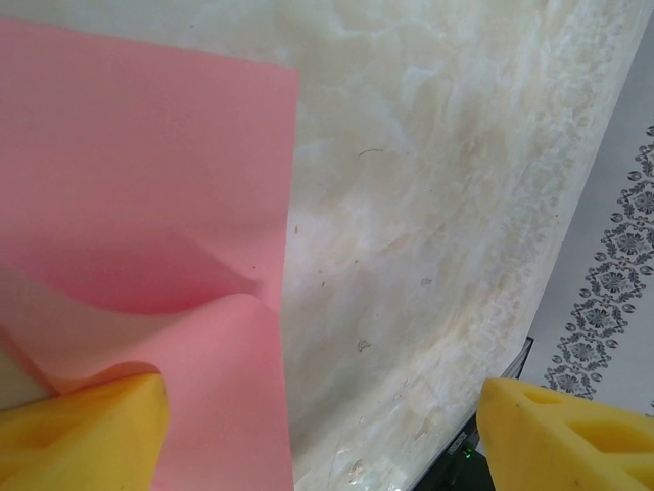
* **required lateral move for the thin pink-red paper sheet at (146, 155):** left
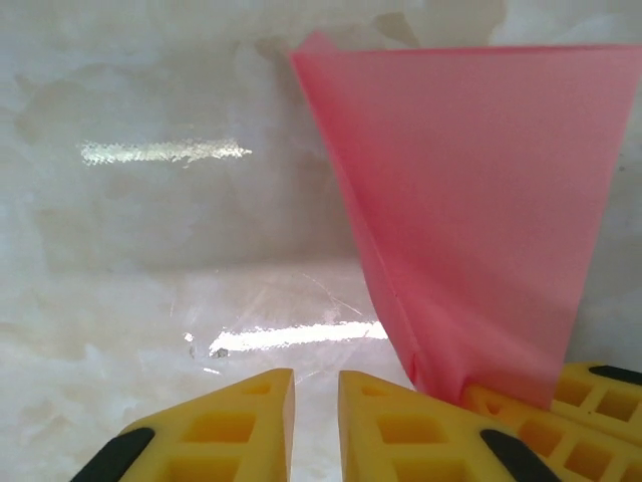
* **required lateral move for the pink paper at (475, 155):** right
